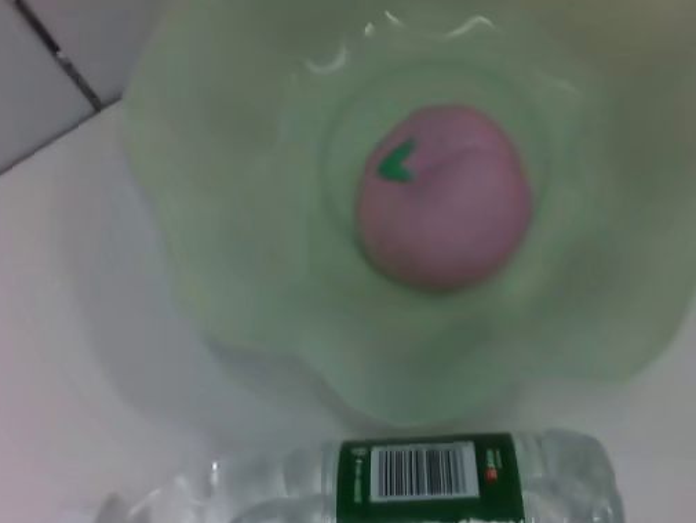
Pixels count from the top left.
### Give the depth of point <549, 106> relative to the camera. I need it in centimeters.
Around 33.6 cm.

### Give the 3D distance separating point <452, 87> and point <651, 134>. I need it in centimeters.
The distance is about 8.1 cm.

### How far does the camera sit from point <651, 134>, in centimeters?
Its depth is about 30.9 cm.

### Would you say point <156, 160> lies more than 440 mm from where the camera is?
no

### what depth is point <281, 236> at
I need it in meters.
Somewhere near 0.335 m.

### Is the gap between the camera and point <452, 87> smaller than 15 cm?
no

